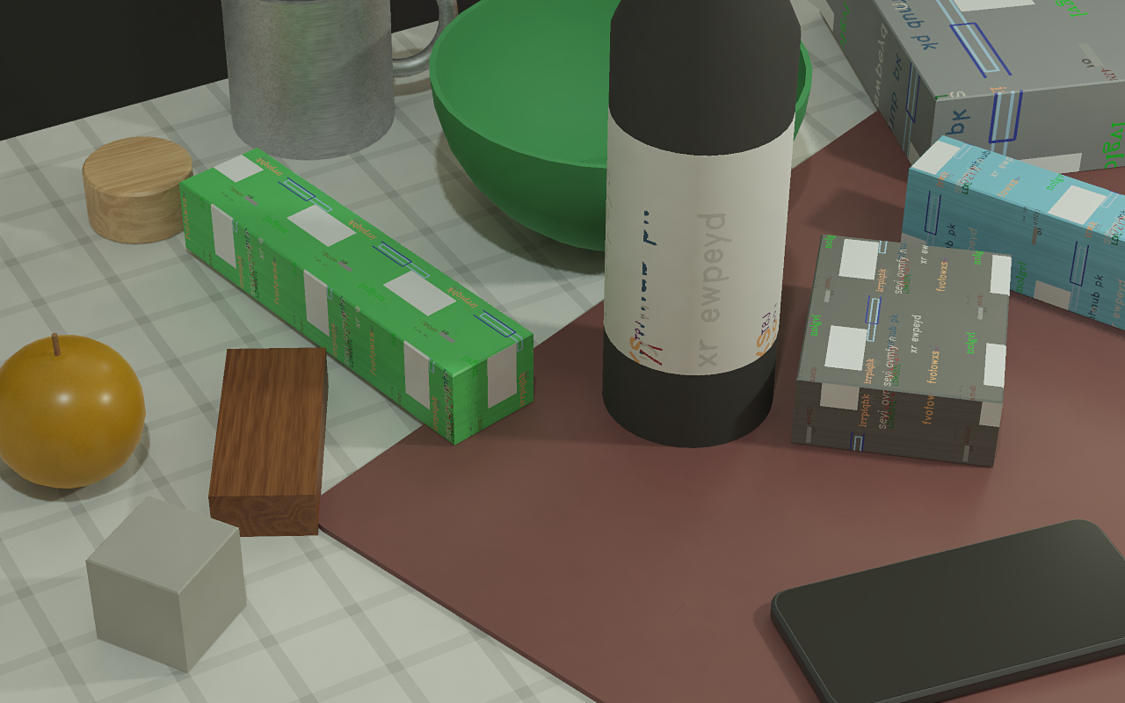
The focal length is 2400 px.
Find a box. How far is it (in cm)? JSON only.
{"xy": [359, 294], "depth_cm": 105.9}
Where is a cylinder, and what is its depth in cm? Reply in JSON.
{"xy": [136, 189], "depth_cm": 114.6}
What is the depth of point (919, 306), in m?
1.059
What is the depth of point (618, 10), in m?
0.950
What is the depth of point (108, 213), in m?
1.152
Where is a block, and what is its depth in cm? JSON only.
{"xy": [167, 583], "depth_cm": 90.9}
